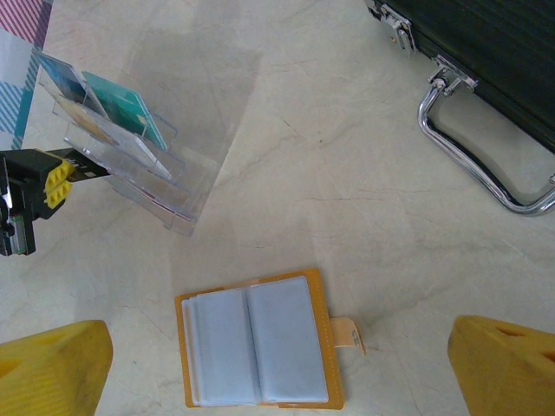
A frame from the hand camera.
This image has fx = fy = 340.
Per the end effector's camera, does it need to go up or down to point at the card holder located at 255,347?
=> down
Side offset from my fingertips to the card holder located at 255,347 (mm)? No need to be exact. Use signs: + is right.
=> -18
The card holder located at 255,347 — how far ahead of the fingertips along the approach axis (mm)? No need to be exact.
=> 141
